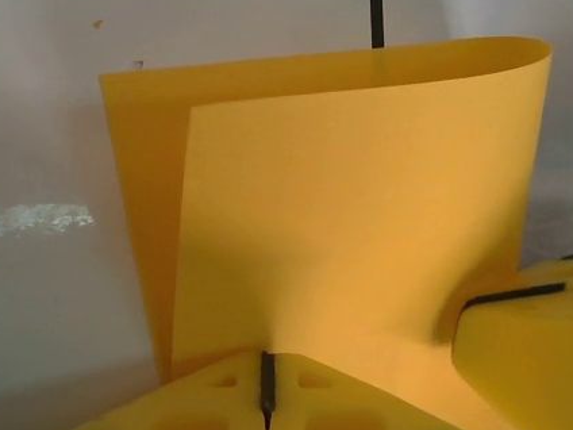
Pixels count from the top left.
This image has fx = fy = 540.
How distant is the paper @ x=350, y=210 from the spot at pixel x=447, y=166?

0.9 in

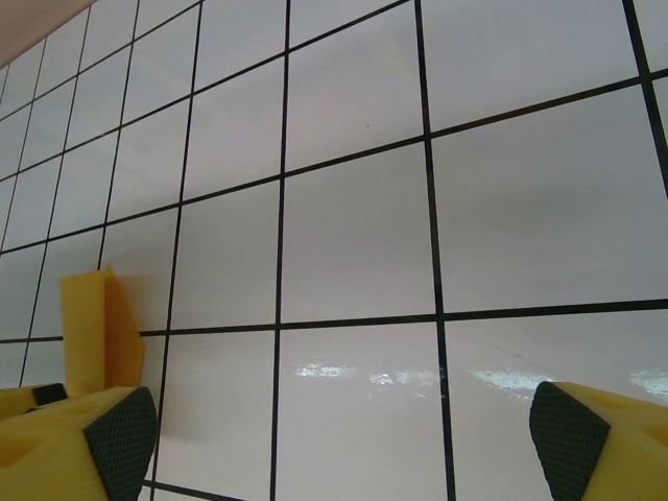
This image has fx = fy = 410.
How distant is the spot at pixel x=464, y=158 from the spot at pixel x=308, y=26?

6.5 in

